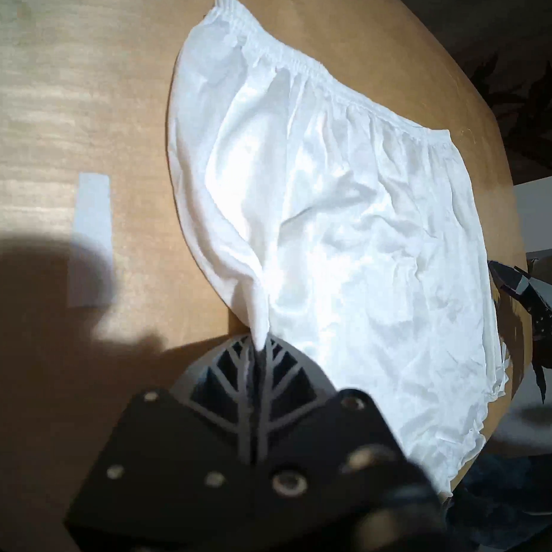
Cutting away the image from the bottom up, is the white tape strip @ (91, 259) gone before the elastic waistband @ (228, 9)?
yes
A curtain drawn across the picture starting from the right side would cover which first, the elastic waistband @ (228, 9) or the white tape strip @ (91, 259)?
the elastic waistband
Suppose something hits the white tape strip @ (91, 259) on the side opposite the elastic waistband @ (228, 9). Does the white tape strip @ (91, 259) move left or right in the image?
right
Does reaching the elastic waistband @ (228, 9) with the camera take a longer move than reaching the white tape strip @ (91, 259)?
yes
